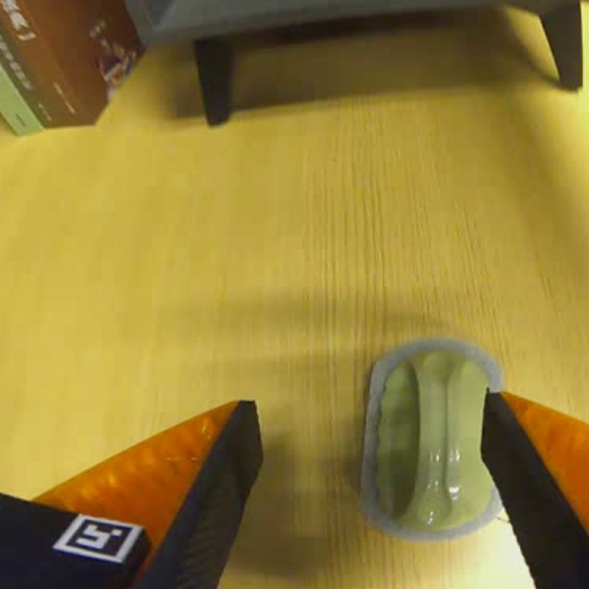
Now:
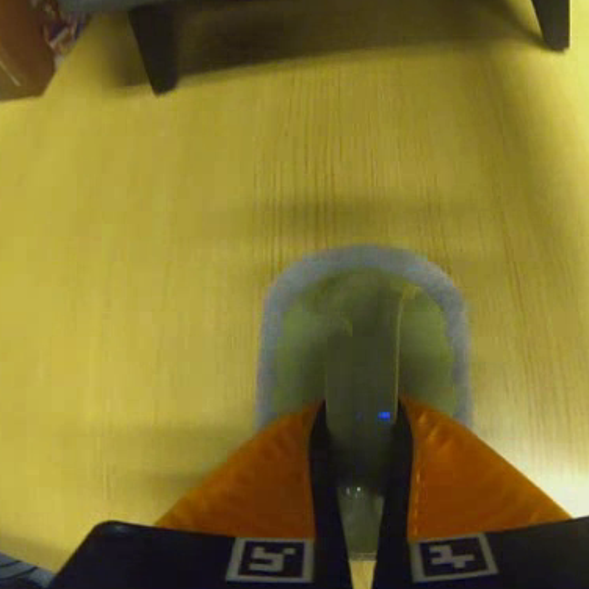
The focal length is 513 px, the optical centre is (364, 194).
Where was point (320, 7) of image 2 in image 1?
[361, 55]
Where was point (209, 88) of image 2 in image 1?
[260, 121]
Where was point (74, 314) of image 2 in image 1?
[121, 326]
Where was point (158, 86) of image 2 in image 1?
[213, 118]
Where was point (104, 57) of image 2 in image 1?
[157, 90]
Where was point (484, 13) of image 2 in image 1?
[506, 58]
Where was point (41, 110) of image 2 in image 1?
[94, 137]
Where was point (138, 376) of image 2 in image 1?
[185, 386]
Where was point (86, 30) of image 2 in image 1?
[138, 66]
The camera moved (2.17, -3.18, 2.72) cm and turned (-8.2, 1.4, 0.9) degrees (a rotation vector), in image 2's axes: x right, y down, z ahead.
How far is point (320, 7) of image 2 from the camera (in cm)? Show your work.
In image 1: (361, 55)
Lens distortion: too large to triangulate
Estimated depth ≈ 43.1 cm
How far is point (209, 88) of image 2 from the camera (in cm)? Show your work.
In image 1: (260, 121)
Lens distortion: too large to triangulate
Estimated depth ≈ 39.5 cm
